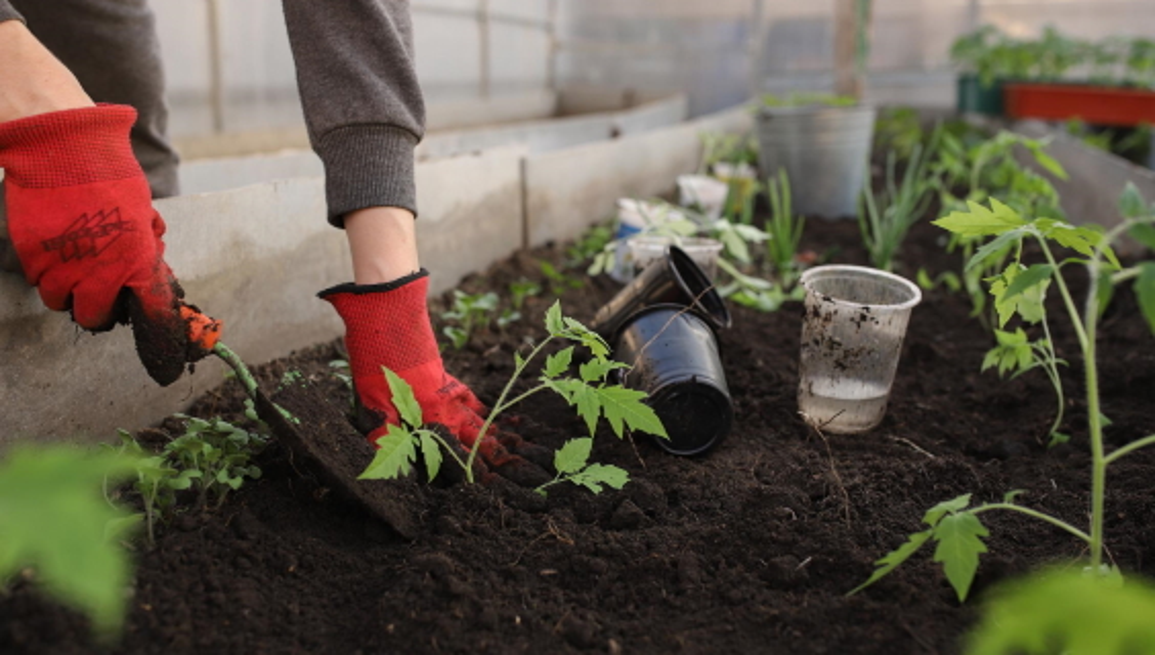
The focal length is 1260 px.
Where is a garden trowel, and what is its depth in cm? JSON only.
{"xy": [316, 434], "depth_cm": 87.2}
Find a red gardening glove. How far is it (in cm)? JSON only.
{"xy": [418, 365], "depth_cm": 95.6}
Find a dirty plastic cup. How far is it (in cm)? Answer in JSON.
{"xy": [850, 344], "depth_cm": 102.8}
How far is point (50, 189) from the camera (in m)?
0.830
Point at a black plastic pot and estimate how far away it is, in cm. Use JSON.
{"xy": [678, 375], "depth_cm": 97.8}
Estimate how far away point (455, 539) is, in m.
0.839
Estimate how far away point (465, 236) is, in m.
1.439
